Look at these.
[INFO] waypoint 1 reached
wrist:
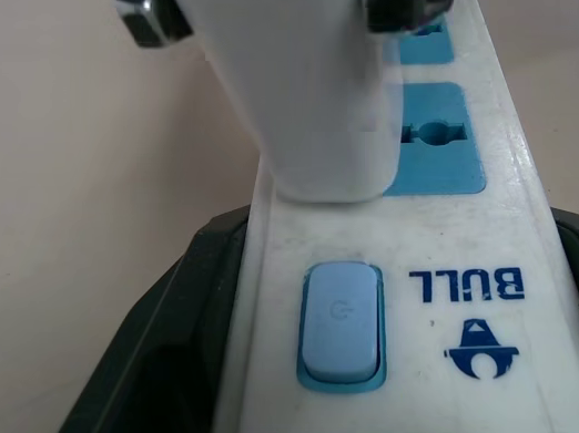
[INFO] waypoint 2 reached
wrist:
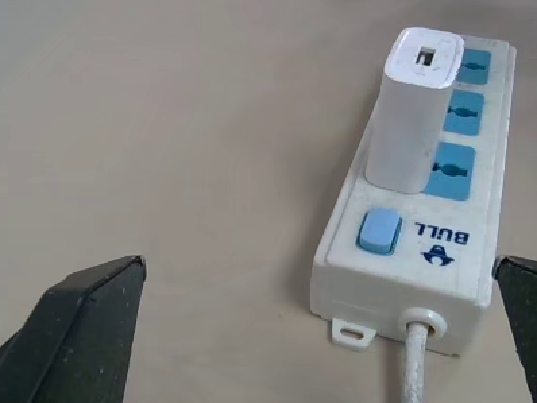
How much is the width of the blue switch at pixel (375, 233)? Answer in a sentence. Edge to edge, the blue switch at pixel (375, 233) spans 1.2 cm.
